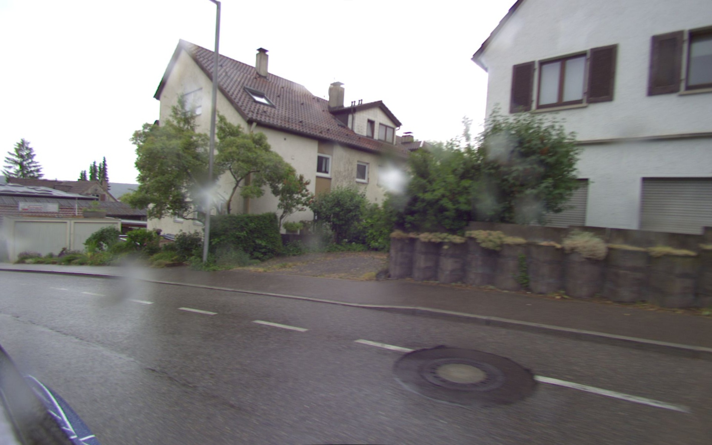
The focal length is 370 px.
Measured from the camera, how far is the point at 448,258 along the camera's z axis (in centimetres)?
730

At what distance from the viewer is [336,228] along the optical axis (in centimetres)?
1577

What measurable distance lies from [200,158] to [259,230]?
292 cm

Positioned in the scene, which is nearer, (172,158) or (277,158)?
(172,158)

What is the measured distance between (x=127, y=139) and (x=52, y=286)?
462 cm

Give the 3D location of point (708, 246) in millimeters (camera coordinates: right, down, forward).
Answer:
(5109, 350, 5274)

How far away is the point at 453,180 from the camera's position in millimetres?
7620

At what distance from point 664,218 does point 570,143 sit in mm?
3252

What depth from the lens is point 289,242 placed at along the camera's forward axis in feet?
45.9

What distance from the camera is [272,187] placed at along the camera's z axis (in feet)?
53.8

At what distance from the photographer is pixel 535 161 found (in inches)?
276

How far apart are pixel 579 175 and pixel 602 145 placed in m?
1.51

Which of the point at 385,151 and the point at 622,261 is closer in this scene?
the point at 622,261

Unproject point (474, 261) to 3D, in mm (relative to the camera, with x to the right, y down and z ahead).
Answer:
(2349, 751, 7020)

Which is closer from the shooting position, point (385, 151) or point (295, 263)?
point (295, 263)

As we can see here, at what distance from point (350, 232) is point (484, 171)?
9080 millimetres

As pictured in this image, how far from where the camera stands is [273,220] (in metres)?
13.0

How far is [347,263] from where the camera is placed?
1193 cm

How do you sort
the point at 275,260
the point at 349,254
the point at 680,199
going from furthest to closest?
the point at 349,254 > the point at 275,260 > the point at 680,199

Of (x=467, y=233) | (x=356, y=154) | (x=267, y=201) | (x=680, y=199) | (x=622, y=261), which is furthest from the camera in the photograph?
(x=356, y=154)

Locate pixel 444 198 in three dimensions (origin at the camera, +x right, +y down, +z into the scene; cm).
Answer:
(194, -45, 767)

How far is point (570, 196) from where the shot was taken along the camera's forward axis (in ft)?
22.9

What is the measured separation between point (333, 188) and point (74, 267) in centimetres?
1128
